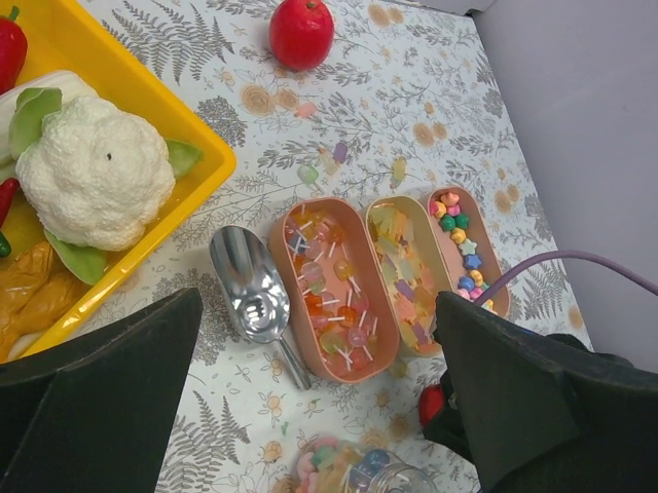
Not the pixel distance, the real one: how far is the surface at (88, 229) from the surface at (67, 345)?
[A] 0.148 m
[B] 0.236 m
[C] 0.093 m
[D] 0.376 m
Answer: B
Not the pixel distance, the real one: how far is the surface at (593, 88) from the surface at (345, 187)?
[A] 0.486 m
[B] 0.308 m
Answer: A
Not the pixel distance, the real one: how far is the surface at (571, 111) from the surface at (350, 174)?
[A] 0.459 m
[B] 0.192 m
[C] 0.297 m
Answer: A
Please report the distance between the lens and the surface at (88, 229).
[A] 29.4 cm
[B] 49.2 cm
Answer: A
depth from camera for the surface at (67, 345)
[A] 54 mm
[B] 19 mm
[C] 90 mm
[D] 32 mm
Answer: C
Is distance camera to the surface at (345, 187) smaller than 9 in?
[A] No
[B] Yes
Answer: A
